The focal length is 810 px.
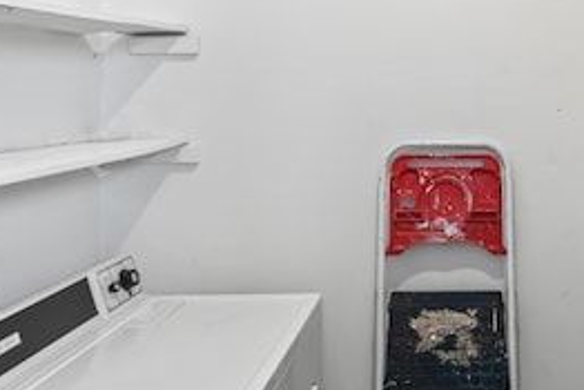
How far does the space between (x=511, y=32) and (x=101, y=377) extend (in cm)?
153

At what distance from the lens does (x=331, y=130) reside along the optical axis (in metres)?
2.56

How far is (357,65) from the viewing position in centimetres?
254

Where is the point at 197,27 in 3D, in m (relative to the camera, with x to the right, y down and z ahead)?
(-0.27, -0.51, 2.63)

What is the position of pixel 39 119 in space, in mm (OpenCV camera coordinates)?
(-660, -198, 2370)

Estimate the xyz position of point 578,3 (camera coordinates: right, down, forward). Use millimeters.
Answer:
(872, -589, 2390)

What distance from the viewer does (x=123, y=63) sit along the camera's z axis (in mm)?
2684

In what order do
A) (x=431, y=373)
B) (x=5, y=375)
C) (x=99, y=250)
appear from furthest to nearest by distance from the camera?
(x=99, y=250)
(x=431, y=373)
(x=5, y=375)

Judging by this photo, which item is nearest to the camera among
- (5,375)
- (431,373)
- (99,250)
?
(5,375)

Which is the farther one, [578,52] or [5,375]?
[578,52]

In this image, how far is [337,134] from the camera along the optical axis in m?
2.56

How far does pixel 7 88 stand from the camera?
223cm

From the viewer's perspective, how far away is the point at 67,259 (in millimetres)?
2477

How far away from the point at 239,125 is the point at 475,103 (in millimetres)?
741

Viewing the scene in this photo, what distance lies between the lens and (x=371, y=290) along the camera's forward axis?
255 centimetres

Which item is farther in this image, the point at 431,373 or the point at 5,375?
the point at 431,373

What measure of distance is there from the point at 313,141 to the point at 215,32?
0.45 meters

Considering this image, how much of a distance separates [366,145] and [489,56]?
0.47 meters

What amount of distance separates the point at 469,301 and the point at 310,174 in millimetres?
636

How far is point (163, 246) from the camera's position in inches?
106

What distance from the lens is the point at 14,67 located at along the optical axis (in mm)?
2258

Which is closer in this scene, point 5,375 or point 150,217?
point 5,375

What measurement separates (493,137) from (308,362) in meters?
0.89
